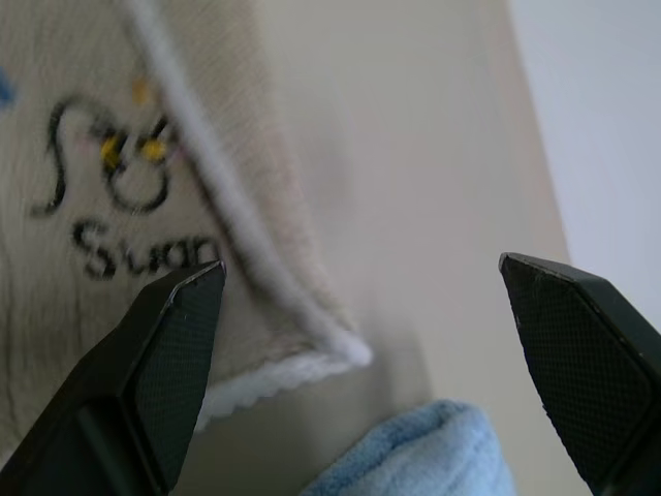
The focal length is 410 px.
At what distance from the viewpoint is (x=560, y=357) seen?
0.076 metres

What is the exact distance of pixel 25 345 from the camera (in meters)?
0.077

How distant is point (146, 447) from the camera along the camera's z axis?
0.061 meters

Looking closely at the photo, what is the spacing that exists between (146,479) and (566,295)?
7.9 centimetres

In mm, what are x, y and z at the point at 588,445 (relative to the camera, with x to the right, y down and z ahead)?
(44, 35, 69)

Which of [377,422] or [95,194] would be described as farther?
[377,422]

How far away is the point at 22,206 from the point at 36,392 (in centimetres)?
3.7

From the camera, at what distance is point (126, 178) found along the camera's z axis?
0.320 ft

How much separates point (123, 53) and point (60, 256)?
0.174 ft

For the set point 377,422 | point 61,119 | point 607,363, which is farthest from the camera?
point 377,422

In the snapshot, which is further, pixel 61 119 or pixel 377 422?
pixel 377 422

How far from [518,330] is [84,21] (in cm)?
12.5

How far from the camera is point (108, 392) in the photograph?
2.21 inches

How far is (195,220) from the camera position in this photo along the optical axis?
10.4cm

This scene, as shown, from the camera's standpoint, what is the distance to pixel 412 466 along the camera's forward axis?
0.349ft

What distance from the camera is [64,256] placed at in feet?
0.281

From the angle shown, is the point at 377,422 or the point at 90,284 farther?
the point at 377,422

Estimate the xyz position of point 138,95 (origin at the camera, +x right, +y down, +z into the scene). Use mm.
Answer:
(-48, -37, 102)

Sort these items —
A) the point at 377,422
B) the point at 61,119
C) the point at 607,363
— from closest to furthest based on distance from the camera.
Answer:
the point at 607,363, the point at 61,119, the point at 377,422

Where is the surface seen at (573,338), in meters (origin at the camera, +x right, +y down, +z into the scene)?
(0.044, 0.017, 0.072)

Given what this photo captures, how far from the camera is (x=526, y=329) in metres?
0.090
